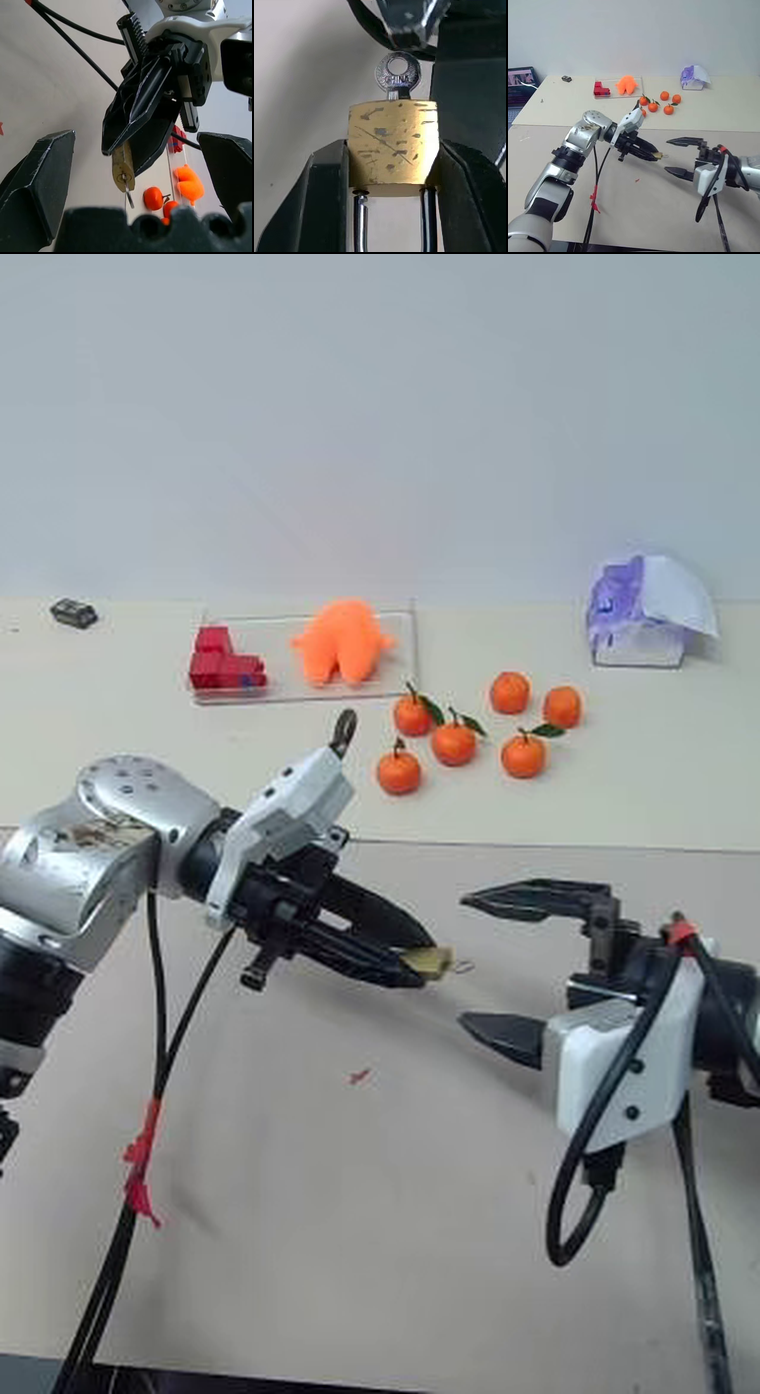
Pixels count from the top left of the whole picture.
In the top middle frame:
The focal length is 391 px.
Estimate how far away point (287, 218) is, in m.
0.069
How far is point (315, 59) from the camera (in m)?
0.270
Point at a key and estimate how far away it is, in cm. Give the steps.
Position in the image: (396, 75)
Opposite edges: (375, 76), (420, 76)
Span in pixels = 420 - 375 = 45 px
Physical span: about 1.2 cm
Depth = focal length * physical span / span in pixels = 391 * 1.2 / 45 = 10.4 cm
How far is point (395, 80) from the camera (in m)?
0.105
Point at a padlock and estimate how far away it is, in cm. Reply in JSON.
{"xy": [394, 142], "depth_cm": 9.3}
